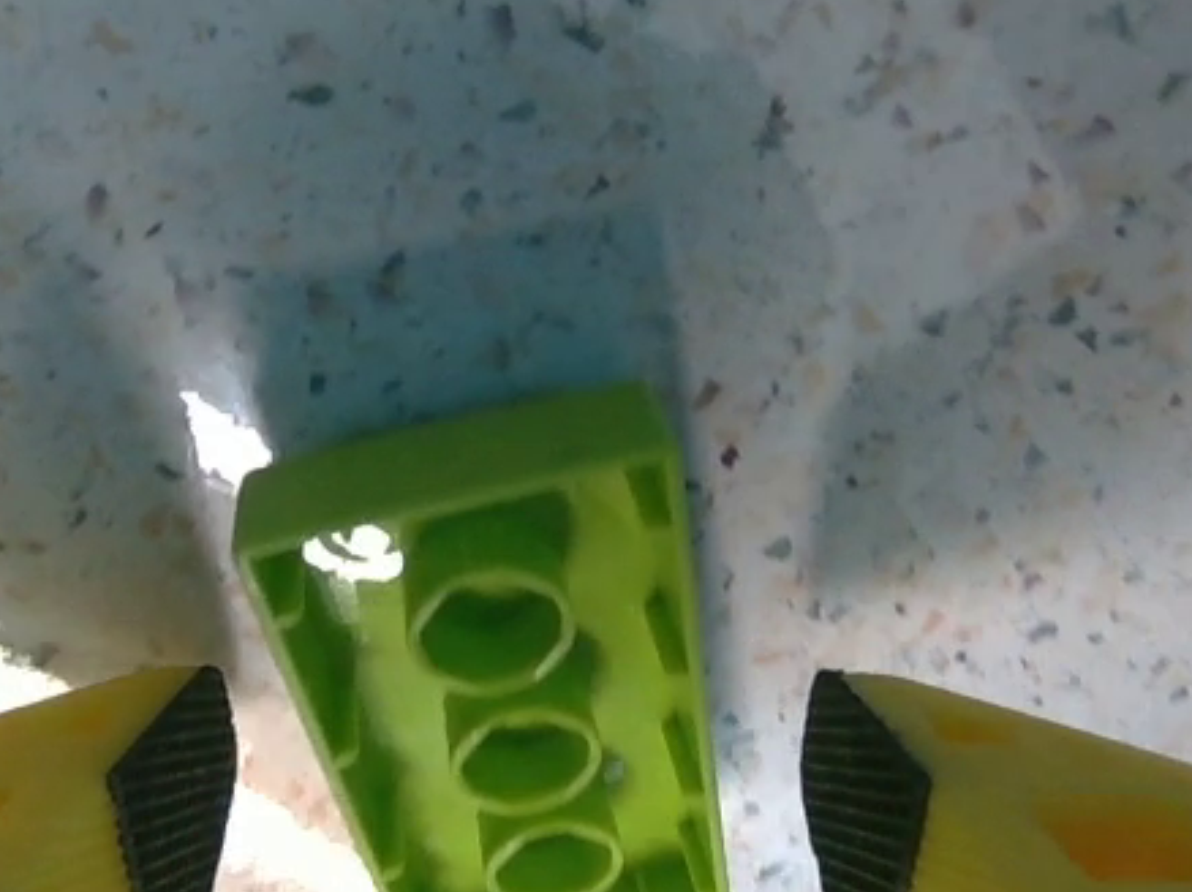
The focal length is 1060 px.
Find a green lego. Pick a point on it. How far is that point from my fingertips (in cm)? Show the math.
Where the fingertips would meet: pixel (517, 724), depth ≈ 9.3 cm
Green lego: pixel (469, 583), depth ≈ 7.8 cm
Ahead = object depth - fingertip depth = 7.8 - 9.3 = -1.5 cm
Right of the fingertips ≈ -0.4 cm
Down from the fingertips ≈ -1.6 cm
Straight-line distance = √(ahead² + right² + down²) = √((-1.5)² + (-0.4)² + (-1.6)²) = 2.2 cm
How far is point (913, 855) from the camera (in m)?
0.070
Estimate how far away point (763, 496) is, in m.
0.095
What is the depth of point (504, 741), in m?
0.093
